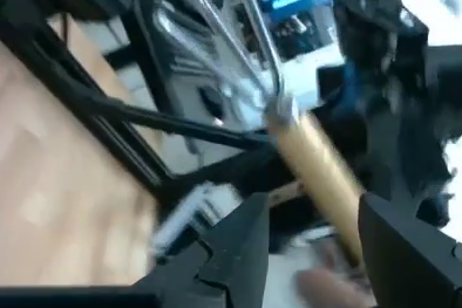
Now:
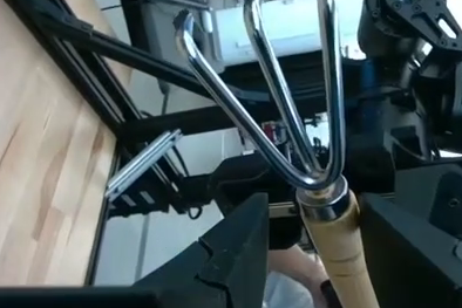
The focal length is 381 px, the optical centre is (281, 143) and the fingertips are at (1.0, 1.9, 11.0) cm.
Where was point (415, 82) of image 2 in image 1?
[394, 70]
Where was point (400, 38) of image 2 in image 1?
[372, 37]
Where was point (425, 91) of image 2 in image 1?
[403, 76]
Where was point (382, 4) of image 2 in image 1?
[347, 11]
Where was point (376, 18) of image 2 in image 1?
[345, 24]
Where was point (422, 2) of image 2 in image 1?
[381, 4]
